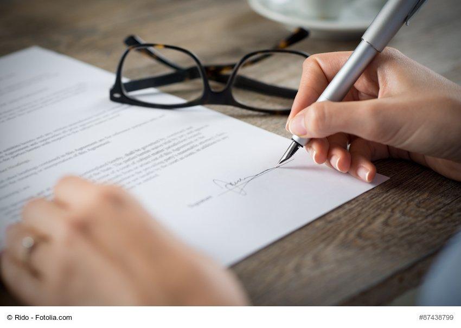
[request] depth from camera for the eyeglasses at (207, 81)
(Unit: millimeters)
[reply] 477
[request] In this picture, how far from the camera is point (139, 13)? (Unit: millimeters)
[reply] 674
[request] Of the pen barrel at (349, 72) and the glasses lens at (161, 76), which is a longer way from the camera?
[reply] glasses lens
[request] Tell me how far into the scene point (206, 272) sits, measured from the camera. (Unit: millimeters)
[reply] 318
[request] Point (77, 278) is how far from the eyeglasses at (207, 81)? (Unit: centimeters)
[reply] 19.7
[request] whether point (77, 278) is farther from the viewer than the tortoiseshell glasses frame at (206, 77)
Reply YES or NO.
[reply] NO
